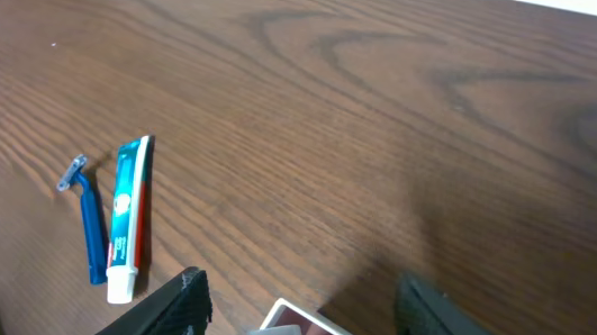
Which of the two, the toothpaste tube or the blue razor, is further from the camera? Seen from the camera, of the toothpaste tube and the blue razor the further one is the blue razor.
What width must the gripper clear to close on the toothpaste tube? The real-world width of the toothpaste tube is close to 0.9 inches.
